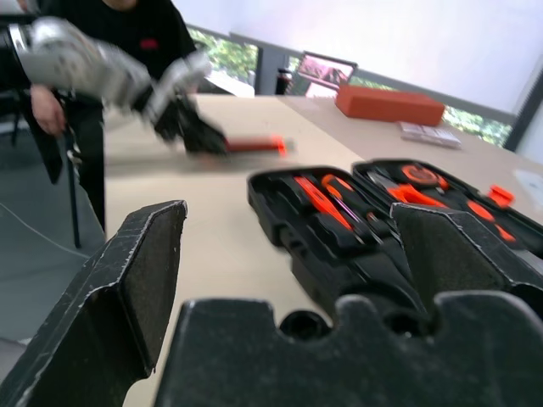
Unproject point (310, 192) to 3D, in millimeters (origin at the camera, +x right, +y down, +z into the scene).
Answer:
(49, -9, 378)

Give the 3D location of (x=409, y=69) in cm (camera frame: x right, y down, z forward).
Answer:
(41.1, -38.1, 96.0)

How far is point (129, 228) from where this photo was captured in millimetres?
72

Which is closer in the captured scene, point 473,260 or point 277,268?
point 473,260

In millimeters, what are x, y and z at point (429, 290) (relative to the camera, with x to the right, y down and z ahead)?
(41, 22, 83)

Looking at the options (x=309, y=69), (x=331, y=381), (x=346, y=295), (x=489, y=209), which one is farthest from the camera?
(x=309, y=69)

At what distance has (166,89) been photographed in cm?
38.4

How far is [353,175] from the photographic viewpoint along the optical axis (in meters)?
0.422

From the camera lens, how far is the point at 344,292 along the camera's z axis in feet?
0.841

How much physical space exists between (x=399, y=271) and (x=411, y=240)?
20.9 centimetres

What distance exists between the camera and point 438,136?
2.215 ft

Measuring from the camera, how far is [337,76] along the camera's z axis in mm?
1061

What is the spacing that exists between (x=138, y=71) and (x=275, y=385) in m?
0.418

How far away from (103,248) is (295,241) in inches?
9.15

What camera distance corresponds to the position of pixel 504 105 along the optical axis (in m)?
0.798

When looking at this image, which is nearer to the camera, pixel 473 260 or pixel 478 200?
pixel 473 260

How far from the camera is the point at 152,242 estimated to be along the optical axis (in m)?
0.072

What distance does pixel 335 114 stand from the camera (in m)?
0.775

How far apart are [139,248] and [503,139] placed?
98.5 centimetres

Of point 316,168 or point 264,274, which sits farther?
point 316,168

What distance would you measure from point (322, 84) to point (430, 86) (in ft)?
1.101

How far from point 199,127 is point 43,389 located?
389 mm

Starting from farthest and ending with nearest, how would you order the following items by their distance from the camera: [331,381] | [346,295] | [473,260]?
1. [346,295]
2. [473,260]
3. [331,381]
